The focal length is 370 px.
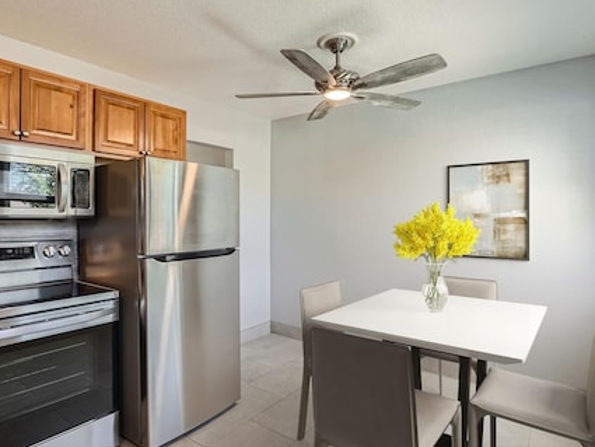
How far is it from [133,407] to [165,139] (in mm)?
1864

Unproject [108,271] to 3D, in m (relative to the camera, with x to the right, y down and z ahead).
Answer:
(-1.20, 0.30, 2.32)

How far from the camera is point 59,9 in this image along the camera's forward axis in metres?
1.96

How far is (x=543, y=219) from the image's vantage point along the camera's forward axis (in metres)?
2.86

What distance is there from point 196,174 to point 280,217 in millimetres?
2007

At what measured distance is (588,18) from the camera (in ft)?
7.18

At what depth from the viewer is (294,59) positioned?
191cm

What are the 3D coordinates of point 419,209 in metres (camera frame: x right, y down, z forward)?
(1.07, -0.13, 3.38)

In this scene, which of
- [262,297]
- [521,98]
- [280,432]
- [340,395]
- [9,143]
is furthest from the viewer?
[262,297]

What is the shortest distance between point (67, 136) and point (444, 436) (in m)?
2.91

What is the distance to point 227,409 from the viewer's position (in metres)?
2.68

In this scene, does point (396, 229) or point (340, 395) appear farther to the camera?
point (396, 229)

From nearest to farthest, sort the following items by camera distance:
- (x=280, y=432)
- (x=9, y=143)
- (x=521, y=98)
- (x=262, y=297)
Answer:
(x=9, y=143)
(x=280, y=432)
(x=521, y=98)
(x=262, y=297)

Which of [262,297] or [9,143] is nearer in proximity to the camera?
[9,143]

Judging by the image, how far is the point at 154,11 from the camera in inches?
79.8

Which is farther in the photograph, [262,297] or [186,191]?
[262,297]

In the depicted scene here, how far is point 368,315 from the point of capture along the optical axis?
205 cm

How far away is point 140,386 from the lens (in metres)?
2.16

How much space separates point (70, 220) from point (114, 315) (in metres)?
0.82

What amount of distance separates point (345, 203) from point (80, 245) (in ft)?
7.90

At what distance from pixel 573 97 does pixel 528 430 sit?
2.28m

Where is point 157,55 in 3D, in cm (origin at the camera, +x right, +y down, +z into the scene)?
(-99, -118, 257)

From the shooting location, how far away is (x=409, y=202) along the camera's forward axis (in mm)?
3442
